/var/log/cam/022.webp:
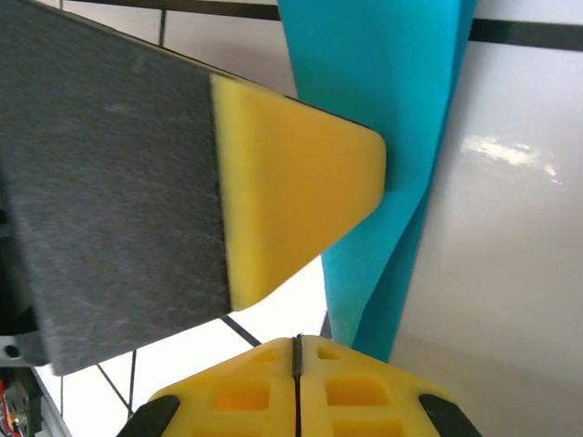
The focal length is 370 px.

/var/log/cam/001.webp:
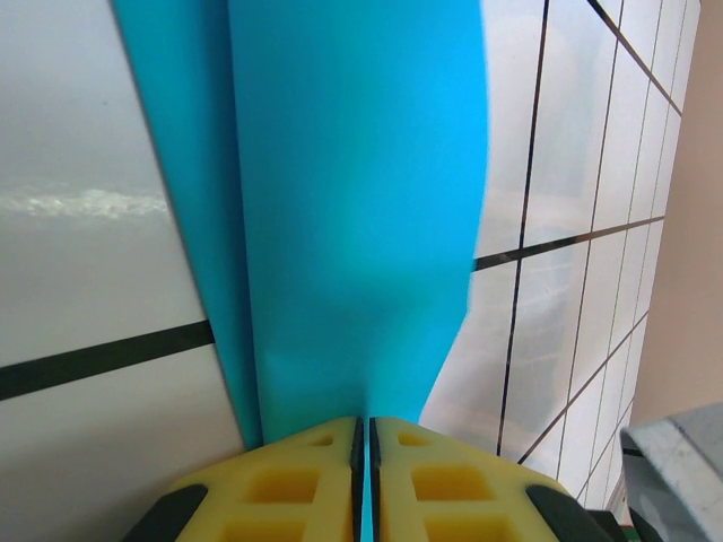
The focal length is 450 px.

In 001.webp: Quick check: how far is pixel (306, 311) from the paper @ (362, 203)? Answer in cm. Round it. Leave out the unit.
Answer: 2
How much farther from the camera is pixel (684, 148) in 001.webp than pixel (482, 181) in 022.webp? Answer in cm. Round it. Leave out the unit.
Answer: 41
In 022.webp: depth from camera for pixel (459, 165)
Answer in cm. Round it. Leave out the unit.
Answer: 8
